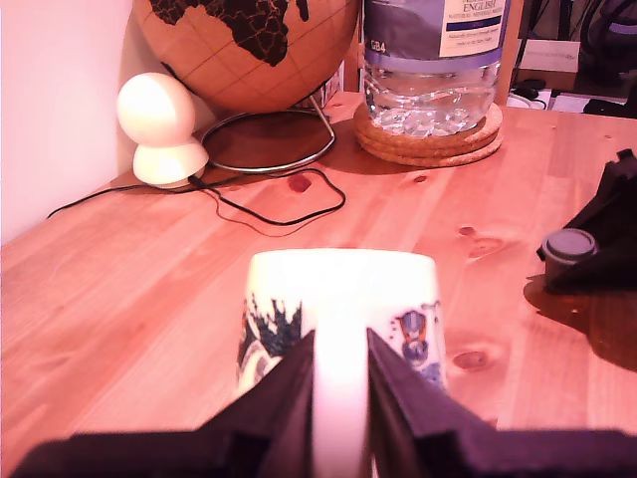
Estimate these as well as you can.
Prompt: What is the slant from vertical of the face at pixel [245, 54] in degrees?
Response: Approximately 15 deg

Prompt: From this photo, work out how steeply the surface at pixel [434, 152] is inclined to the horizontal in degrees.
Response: Approximately 77 deg

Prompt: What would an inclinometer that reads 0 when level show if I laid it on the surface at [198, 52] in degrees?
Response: Approximately 76 deg

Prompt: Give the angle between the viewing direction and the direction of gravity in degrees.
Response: Approximately 54 deg

